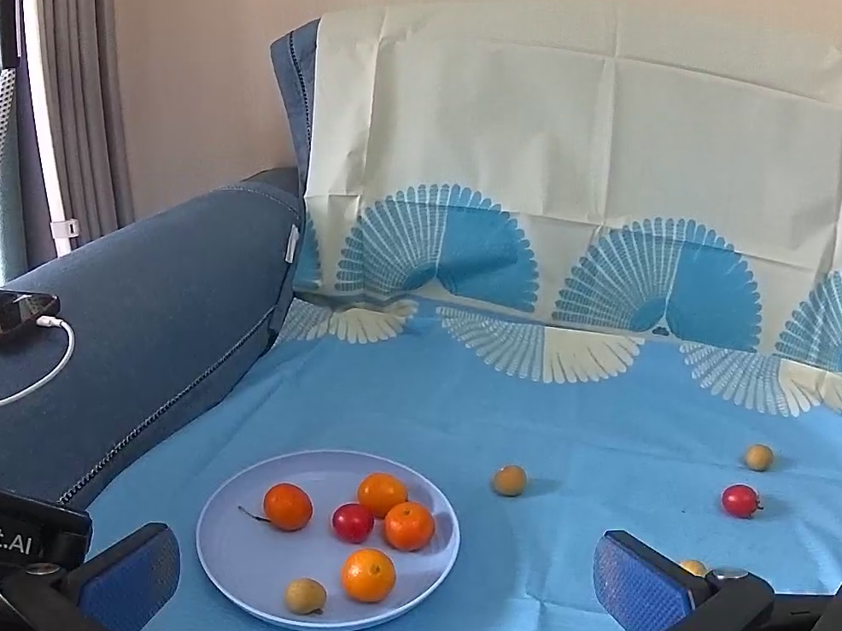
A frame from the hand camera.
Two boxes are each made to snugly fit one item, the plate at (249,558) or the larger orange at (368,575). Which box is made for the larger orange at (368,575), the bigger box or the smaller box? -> the smaller box
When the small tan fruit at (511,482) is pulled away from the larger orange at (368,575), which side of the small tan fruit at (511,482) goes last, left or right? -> left
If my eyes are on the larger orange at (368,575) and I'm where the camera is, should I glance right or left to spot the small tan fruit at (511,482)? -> right
